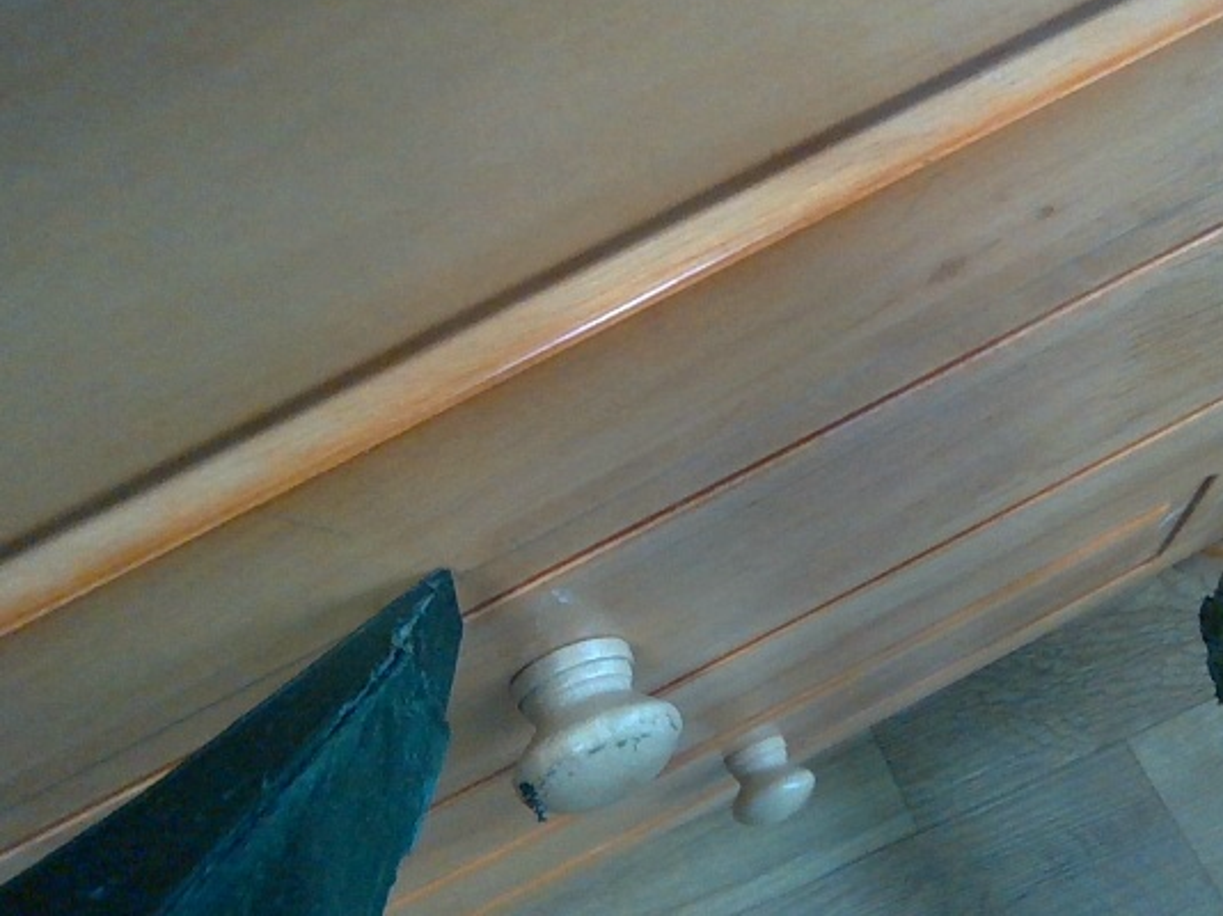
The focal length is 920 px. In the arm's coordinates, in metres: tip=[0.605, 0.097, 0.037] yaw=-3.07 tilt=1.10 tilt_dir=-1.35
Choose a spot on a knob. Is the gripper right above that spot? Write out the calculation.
Knob: at (603, 743)
Spot straight below the gripper: (974, 844)
Error right in the picture ≈ -0.034 m
Error up in the picture ≈ -0.011 m, ignoring height (the point only appears above the landing spot because of the viewpoint)
Picture right, in the arm's axes = (cos(yaw), sin(yaw)) = (cos(-3.07), sin(-3.07)) = (-0.997, -0.072)
Picture up, in the arm's axes = (-sin(yaw), cos(yaw)) = (0.072, -0.997)
Move = error right × picture right + error up × picture up = -0.034 × (-0.997, -0.072) + (-0.011) × (0.072, -0.997) = (0.033, 0.013) m
New position = tip + move = (0.605, 0.097) + (0.033, 0.013) = (0.638, 0.110) m
Length of the move = √(0.033² + 0.013²) = 0.035 m
Lined up (within 0.02 m)? 0.035 ≥ 0.02, so no
